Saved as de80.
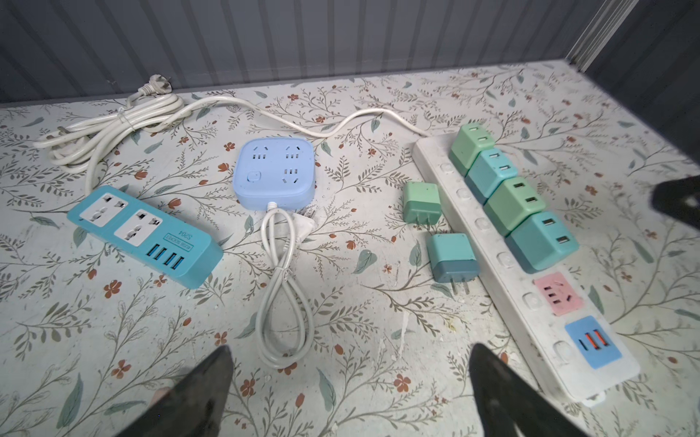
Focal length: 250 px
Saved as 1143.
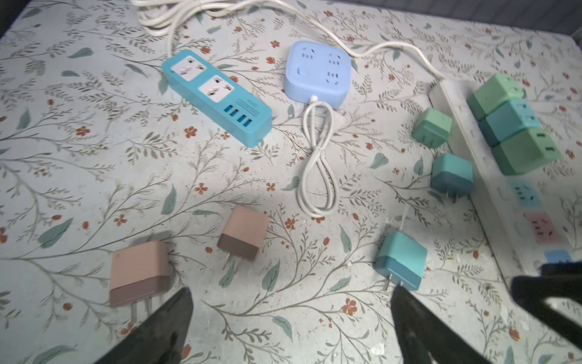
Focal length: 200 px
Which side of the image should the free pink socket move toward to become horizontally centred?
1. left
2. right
2. right
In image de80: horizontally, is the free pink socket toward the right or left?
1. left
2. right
2. right
